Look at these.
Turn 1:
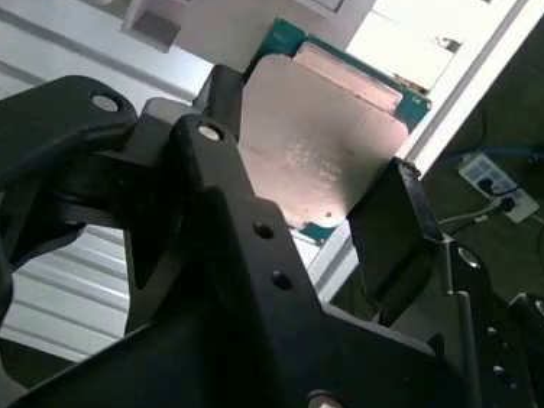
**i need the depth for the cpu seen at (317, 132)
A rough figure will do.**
14 centimeters.

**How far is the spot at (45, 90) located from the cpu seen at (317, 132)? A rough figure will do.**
7 centimeters.

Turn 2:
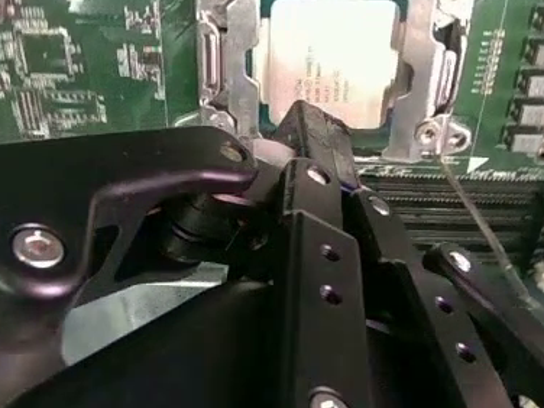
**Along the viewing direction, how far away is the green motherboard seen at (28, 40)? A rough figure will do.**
18 centimeters.

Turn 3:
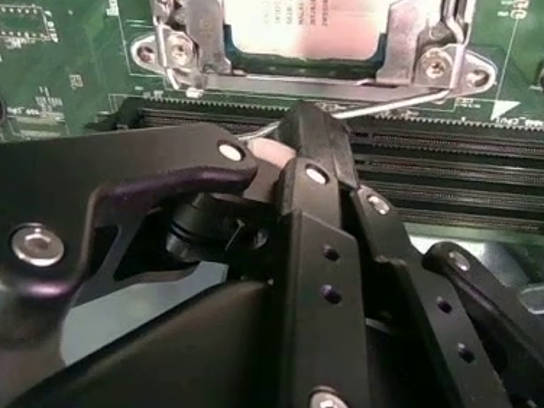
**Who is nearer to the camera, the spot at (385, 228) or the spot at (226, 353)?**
The spot at (226, 353).

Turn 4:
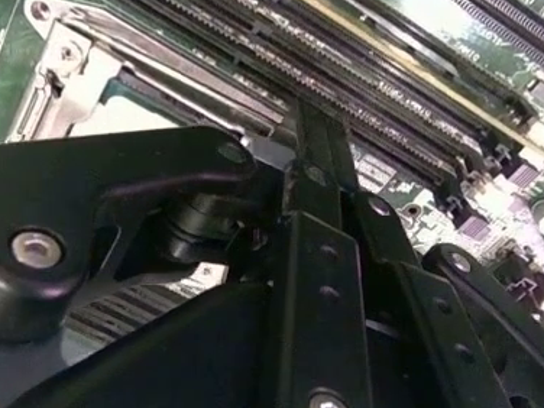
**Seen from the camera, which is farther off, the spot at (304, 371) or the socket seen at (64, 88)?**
The socket seen at (64, 88).

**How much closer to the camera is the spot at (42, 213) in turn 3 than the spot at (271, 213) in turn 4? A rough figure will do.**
4 centimeters.

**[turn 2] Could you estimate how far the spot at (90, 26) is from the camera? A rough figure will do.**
18 centimeters.

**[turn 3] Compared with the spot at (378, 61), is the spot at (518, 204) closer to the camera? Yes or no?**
No.

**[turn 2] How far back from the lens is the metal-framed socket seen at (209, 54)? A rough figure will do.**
18 centimeters.

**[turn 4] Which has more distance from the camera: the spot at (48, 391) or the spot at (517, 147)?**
The spot at (517, 147).

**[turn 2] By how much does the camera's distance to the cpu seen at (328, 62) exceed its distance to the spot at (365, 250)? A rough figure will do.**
6 centimeters.

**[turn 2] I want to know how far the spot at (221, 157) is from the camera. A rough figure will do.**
11 centimeters.

